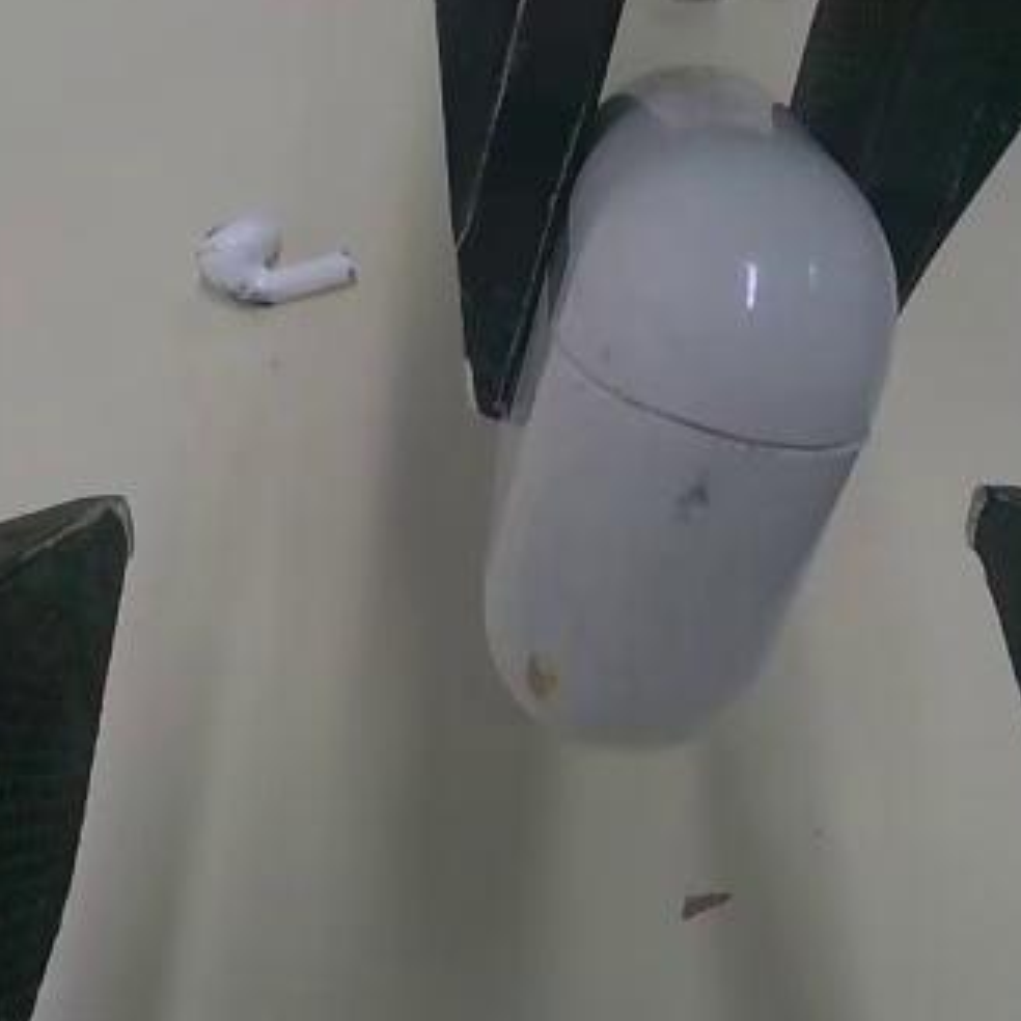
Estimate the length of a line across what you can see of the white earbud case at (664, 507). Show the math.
Physical size: about 5.0 cm
Endpoints: (597, 744), (779, 110)
Apparent size = sqrt((779 - 597)^2 + (744 - 110)^2) = 660 px
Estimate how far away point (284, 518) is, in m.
0.21
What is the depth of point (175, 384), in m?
0.23
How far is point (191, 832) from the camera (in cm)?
18.0
